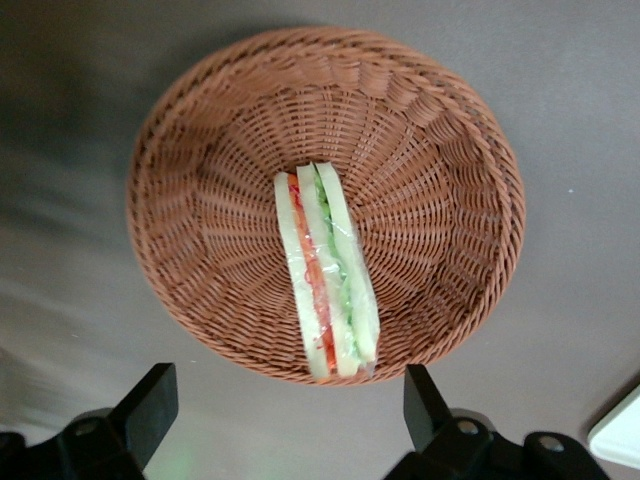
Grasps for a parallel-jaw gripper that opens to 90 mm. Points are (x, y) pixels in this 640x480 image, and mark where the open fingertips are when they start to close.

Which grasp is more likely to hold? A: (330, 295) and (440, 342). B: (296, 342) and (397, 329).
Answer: B

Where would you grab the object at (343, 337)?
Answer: [[291, 299], [375, 285]]

